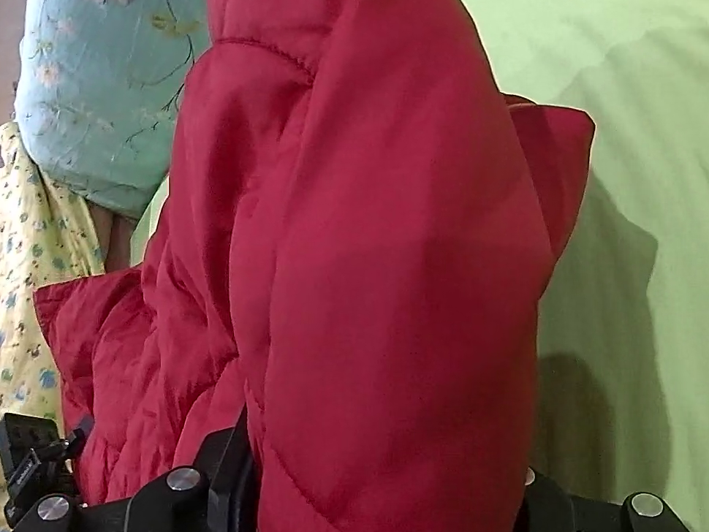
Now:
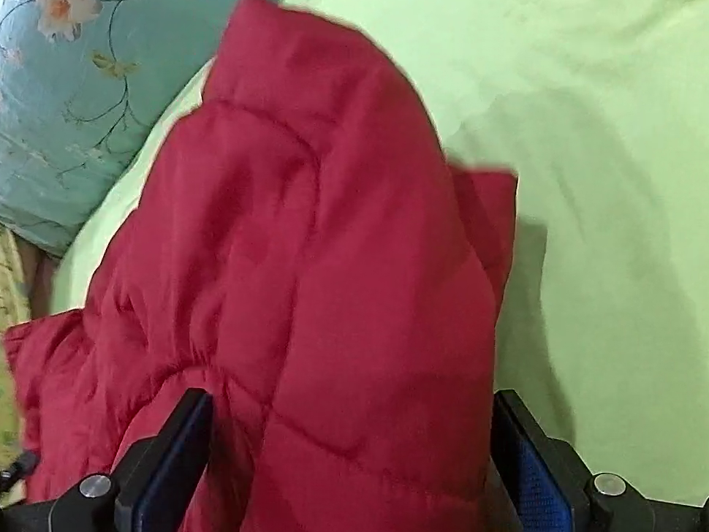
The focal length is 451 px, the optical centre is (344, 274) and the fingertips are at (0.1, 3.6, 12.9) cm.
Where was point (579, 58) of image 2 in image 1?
[708, 18]
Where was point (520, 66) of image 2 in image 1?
[639, 21]
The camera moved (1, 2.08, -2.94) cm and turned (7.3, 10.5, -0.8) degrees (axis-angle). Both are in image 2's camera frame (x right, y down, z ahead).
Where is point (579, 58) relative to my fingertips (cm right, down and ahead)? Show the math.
Same point in image 1: (708, 18)
Lens distortion: too large to triangulate
Depth ≈ 17.1 cm
Right of the camera ≈ 10.9 cm
Down from the camera ≈ -10.0 cm
From the fingertips = (right, down, depth) - fingertips = (10.9, -10.0, 17.1) - (0.1, 3.6, 12.9) = (10.8, -13.6, 4.2) cm
Between the fingers? no
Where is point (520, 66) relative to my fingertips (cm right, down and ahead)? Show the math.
Same point in image 1: (639, 21)
Lens distortion: too large to triangulate
Depth ≈ 20.0 cm
Right of the camera ≈ 9.0 cm
Down from the camera ≈ -10.6 cm
From the fingertips = (right, down, depth) - fingertips = (9.0, -10.6, 20.0) - (0.1, 3.6, 12.9) = (8.9, -14.2, 7.1) cm
Between the fingers? no
